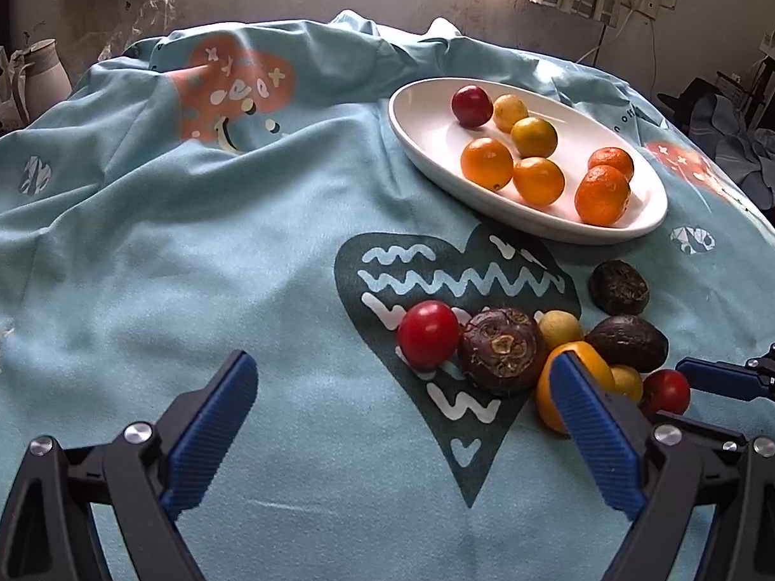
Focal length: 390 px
Q: Suppose the pale yellow fruit at pixel x=558, y=327 gets towed away from the red cherry tomato at pixel x=428, y=330. Which side of the pale yellow fruit at pixel x=558, y=327 is at the back, left or right?
A: Left
Q: Which half of the photo could be discarded by mistake without losing the part of the light blue cloth at pixel x=110, y=256, left or right?
A: Right
